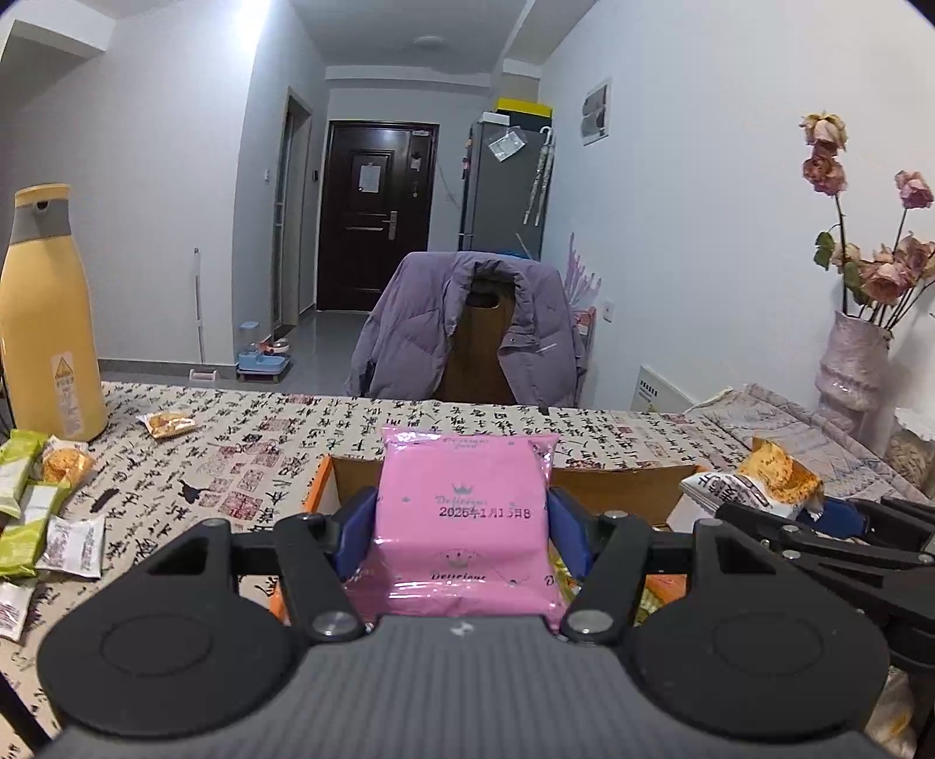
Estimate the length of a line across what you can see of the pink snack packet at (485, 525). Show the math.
True span ≈ 5.6 cm
Edge pixels: (375, 522), (549, 528)
Span in pixels = √((549 − 375)² + (528 − 522)²) = 174 px
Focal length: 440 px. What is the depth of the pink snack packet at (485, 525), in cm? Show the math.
Depth = focal length × true span / span in pixels = 440 × 5.6 / 174 = 14.2 cm
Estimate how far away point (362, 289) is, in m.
4.531
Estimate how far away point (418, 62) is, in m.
3.381
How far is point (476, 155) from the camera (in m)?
2.673
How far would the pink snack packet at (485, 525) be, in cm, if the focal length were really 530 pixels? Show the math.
Depth = focal length × true span / span in pixels = 530 × 5.6 / 174 = 17.1 cm
